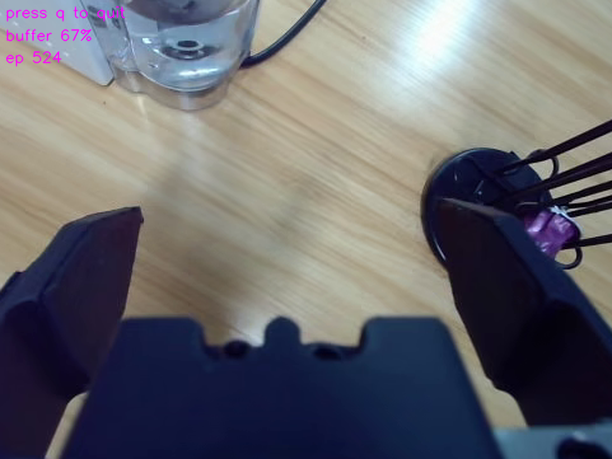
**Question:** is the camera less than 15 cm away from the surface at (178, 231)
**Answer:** No.

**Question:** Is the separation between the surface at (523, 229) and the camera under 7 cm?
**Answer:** No.

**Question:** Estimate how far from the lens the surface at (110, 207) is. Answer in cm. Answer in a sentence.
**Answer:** The surface at (110, 207) appears at a camera distance of 23.1 cm.

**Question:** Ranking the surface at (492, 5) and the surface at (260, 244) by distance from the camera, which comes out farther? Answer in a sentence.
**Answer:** Of the surface at (492, 5) and the surface at (260, 244), the more distant from the viewpoint is the surface at (492, 5).

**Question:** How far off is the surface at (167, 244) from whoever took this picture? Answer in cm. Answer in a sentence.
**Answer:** Seen from the camera, the surface at (167, 244) lies at a depth of 23.5 cm.

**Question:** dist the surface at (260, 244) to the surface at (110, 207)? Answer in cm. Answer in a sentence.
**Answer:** The direct distance between the surface at (260, 244) and the surface at (110, 207) works out to 9.8 cm.

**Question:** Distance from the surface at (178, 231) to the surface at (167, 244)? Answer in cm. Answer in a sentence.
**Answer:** The surface at (167, 244) and the surface at (178, 231) sit about 1.1 cm from each other.

